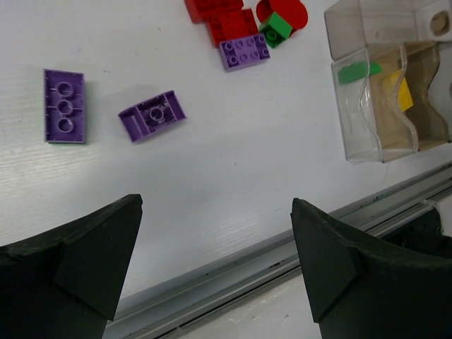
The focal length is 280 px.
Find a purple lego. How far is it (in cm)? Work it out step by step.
Position in the image: (63, 86)
Edge pixels: (64, 71), (65, 142)
Size in pixels = √((65 − 64)² + (142 − 71)²) = 71 px
Physical size ≈ 6.3 cm
Distance from the camera = focal length × physical size / size in pixels = 280 × 6.3 / 71 = 24.8 cm
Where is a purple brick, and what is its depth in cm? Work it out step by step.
Position in the image: (241, 53)
Edge pixels: (241, 38), (247, 66)
Size in pixels = √((247 − 241)² + (66 − 38)²) = 29 px
Physical size ≈ 3.3 cm
Distance from the camera = focal length × physical size / size in pixels = 280 × 3.3 / 29 = 31.9 cm
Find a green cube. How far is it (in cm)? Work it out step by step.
Position in the image: (277, 31)
Edge pixels: (264, 20), (285, 40)
Size in pixels = √((285 − 264)² + (40 − 20)²) = 29 px
Physical size ≈ 3.6 cm
Distance from the camera = focal length × physical size / size in pixels = 280 × 3.6 / 29 = 34.8 cm
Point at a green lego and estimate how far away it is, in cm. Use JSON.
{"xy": [354, 72], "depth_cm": 38.6}
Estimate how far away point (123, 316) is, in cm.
30.2
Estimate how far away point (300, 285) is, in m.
0.39
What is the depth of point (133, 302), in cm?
30.4
